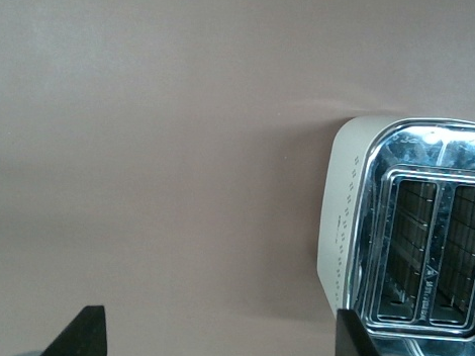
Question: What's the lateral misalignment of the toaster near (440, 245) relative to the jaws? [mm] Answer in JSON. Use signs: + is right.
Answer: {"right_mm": 190}

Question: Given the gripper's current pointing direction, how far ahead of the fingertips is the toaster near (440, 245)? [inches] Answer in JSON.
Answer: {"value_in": 7.7}

